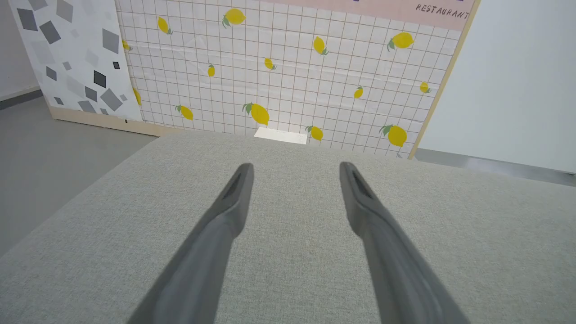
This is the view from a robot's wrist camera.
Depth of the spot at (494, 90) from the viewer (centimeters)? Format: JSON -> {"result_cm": 95.3}
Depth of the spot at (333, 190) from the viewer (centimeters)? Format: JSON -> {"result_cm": 33.4}
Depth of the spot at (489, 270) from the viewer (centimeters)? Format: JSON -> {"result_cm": 23.6}
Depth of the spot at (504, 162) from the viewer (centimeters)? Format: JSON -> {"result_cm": 111.9}
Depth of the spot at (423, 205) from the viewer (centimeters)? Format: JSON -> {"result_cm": 32.2}
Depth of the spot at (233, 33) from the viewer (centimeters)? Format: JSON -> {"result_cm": 81.6}
